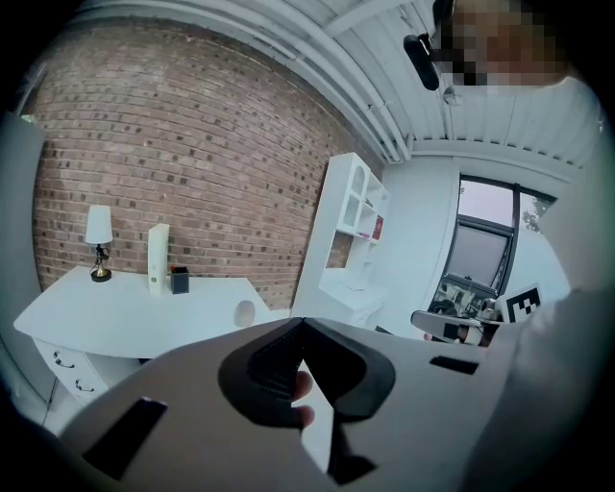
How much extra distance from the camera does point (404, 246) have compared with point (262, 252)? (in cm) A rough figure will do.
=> 62 cm.
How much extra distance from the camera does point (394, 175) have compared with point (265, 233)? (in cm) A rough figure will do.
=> 81 cm.
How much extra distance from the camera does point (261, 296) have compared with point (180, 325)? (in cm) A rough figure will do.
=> 78 cm.
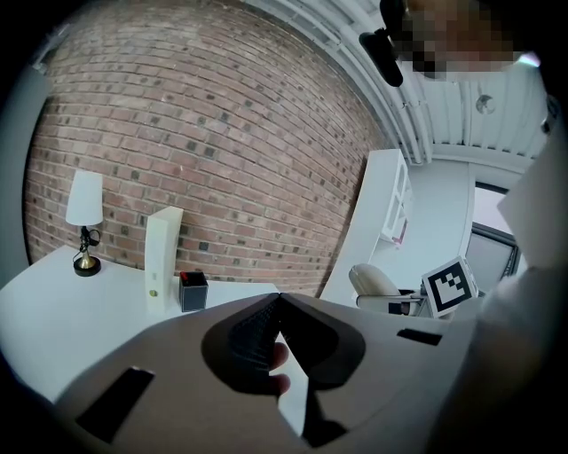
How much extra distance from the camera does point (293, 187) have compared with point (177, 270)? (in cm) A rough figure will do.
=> 20 cm.
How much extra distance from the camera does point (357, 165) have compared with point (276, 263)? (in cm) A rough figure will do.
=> 17 cm.
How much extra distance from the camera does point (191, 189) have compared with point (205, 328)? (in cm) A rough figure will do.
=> 43 cm.
